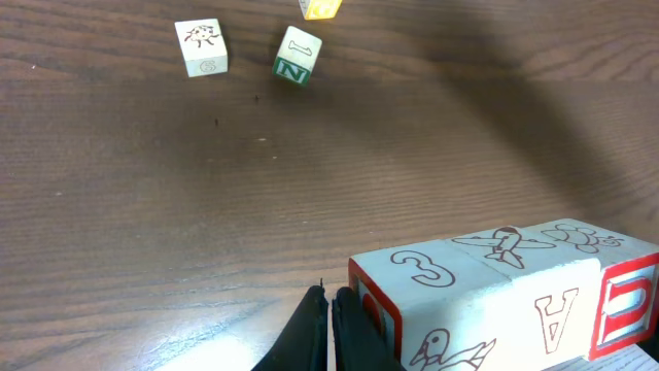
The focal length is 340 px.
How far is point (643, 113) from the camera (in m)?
0.432
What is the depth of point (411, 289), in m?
0.081
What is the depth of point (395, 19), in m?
0.334
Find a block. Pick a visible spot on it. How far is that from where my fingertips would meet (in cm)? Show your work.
Where the fingertips would meet: at (329, 304), depth ≈ 9.5 cm
Block: at (200, 32), depth ≈ 24.1 cm
Forward = object depth − fingertip depth = 24.1 − 9.5 = 14.6 cm
Right of the fingertips ≈ -9.5 cm
Down from the fingertips ≈ -14.5 cm
Distance = √(forward² + right² + down²) = √(14.6² + (-9.5)² + (-14.5)²) = 22.7 cm
